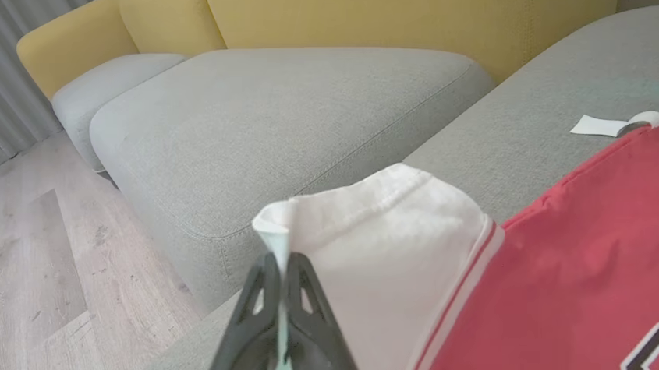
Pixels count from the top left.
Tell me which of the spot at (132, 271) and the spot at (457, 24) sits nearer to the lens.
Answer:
the spot at (457, 24)
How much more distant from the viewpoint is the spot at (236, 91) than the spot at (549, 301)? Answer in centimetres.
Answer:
Around 56.7 cm, I think.
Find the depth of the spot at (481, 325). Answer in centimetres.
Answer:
Approximately 20.7 cm.
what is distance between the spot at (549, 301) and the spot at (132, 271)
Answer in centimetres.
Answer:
Just about 105.4 cm.
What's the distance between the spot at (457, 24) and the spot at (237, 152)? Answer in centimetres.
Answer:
That's roughly 44.3 cm.
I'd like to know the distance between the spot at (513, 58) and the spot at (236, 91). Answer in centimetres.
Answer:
Straight line: 49.4 cm.
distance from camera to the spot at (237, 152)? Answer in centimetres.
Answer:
55.7 cm or so.
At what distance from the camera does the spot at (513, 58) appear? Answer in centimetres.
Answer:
Depth: 68.8 cm.
